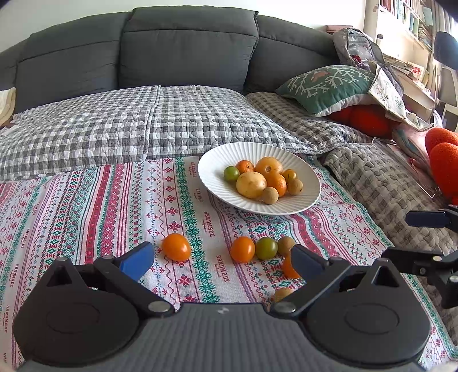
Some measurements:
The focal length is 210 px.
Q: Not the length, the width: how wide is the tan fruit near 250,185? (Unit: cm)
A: ~4.5 cm
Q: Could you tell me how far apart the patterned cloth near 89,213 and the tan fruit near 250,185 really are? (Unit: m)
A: ~0.261 m
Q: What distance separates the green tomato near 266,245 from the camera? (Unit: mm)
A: ~263 mm
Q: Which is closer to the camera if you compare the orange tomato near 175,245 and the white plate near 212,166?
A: the orange tomato
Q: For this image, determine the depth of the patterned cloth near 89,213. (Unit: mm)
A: ~291 mm
